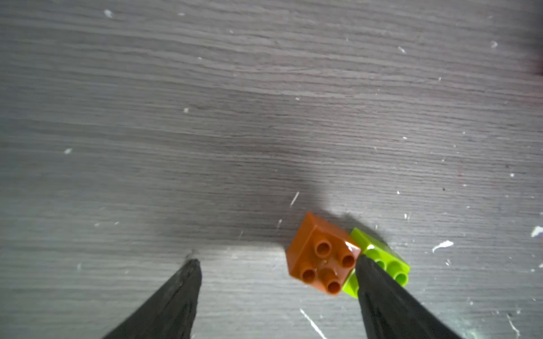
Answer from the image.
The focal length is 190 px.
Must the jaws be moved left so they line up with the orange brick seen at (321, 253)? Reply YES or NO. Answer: NO
